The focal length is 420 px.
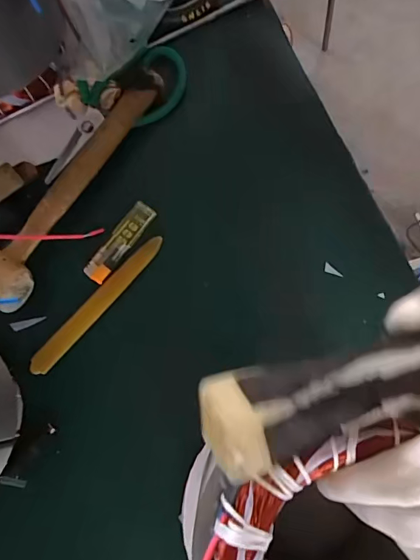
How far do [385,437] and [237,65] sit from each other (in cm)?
41.5

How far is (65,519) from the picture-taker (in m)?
0.344

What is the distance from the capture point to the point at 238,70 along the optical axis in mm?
463

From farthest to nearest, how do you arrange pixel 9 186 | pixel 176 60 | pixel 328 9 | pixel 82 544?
pixel 328 9 → pixel 176 60 → pixel 9 186 → pixel 82 544

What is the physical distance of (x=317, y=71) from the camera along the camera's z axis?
54.09 inches

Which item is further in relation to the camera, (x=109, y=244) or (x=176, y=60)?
(x=176, y=60)

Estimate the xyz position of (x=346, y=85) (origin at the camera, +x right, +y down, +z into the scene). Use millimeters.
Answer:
(428, -606, 1332)

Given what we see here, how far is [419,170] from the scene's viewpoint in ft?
4.078

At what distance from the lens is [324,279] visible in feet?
1.298

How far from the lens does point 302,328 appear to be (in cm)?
40.2

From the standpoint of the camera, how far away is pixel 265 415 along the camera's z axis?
0.491ft

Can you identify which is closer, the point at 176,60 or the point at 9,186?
the point at 9,186

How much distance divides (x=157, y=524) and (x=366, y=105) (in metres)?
1.221

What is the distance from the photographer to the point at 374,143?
122.7 cm

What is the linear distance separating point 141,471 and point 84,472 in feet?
0.163

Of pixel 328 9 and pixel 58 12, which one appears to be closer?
pixel 58 12

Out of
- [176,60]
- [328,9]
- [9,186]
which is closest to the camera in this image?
[9,186]

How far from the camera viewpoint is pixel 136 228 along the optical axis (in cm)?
40.1

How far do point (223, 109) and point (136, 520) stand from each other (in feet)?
1.355

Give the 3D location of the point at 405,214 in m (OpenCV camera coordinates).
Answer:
(0.590, -0.197, 1.269)

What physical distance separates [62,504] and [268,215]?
0.309 meters

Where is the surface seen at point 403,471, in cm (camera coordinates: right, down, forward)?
(7.8, 7.7, 16.6)

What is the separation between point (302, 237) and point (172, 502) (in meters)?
0.267
